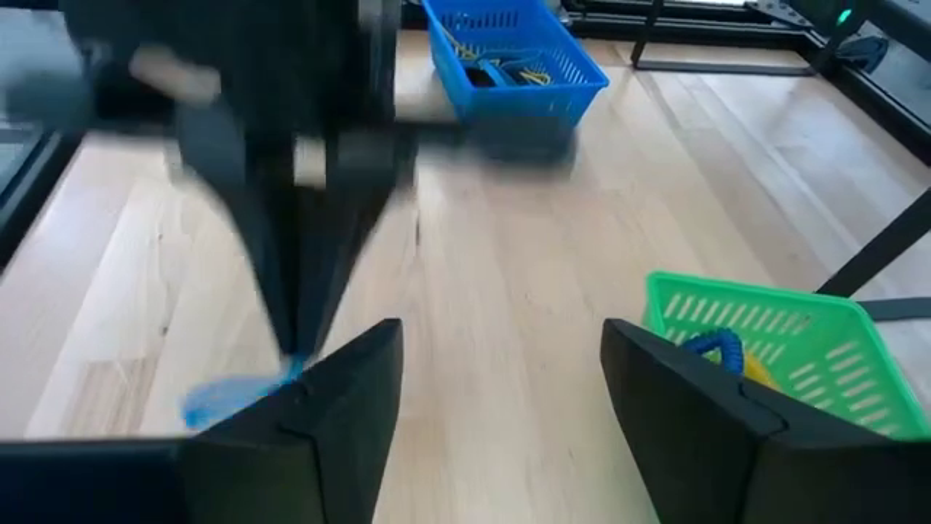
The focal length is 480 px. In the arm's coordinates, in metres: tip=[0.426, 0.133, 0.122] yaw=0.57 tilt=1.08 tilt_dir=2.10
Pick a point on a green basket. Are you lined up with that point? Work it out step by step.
Green basket: pixel (806, 332)
Where the gripper would land if lowered straight down: (460, 500)
Gap right in the image ≈ 0.181 m
Gap up in the image ≈ 0.076 m
Image right, in the arm's axes = (cos(yaw), sin(yaw)) = (cos(0.57), sin(0.57)) = (0.842, 0.540)
Image up, in the arm's axes = (-sin(yaw), cos(yaw)) = (-0.540, 0.842)
Move = gap right × image right + gap up × image up = 0.181 × (0.842, 0.540) + 0.076 × (-0.540, 0.842) = (0.111, 0.162) m
Goal = tip + move = (0.426, 0.133) + (0.111, 0.162) = (0.537, 0.295) m
Distance to move = √(0.111² + 0.162²) = 0.196 m
Lined up (within 0.02 m)? 0.196 ≥ 0.02, so no
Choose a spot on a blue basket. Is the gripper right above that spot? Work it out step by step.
Blue basket: pixel (492, 26)
Where the gripper would land if lowered straight down: (460, 500)
Gap right in the image ≈ 0.023 m
Gap up in the image ≈ 0.403 m
Image right, in the arm's axes = (cos(yaw), sin(yaw)) = (cos(0.57), sin(0.57)) = (0.842, 0.540)
Image up, in the arm's axes = (-sin(yaw), cos(yaw)) = (-0.540, 0.842)
Move = gap right × image right + gap up × image up = 0.023 × (0.842, 0.540) + 0.403 × (-0.540, 0.842) = (-0.198, 0.352) m
Goal = tip + move = (0.426, 0.133) + (-0.198, 0.352) = (0.228, 0.485) m
Distance to move = √((-0.198)² + 0.352²) = 0.404 m
Lined up (within 0.02 m)? 0.404 ≥ 0.02, so no
